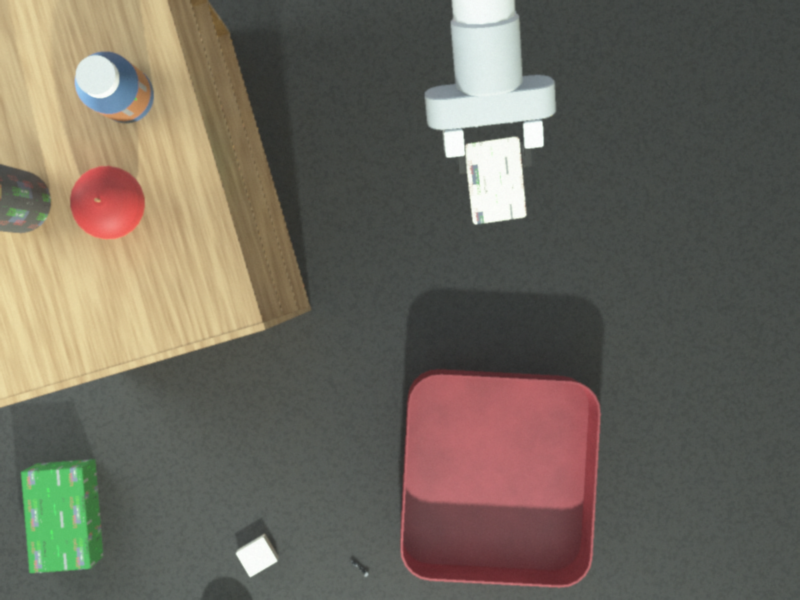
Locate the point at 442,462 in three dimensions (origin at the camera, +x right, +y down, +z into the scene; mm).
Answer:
(55, 211, 1531)

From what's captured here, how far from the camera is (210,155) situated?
996 millimetres

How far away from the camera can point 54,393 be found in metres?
1.531

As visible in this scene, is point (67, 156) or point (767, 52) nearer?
point (67, 156)

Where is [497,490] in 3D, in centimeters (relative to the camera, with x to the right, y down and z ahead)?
(12.7, 24.8, 153.1)

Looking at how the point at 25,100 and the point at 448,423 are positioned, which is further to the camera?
the point at 448,423

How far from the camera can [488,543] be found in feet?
5.029

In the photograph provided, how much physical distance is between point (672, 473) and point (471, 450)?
264mm

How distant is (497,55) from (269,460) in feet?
2.207

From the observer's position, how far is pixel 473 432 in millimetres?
1530

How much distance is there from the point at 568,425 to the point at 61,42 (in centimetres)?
82.9

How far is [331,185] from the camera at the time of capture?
1.525 meters

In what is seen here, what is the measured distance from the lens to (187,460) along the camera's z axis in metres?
1.533

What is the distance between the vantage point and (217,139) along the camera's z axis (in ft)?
3.838

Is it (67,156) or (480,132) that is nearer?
(67,156)

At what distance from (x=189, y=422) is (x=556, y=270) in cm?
51.7

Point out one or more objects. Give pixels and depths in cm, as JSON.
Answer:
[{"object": "bottle", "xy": [114, 87], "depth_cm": 90.3}, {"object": "card", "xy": [495, 180], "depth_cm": 118.0}]

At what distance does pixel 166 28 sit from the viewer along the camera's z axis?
99.4cm
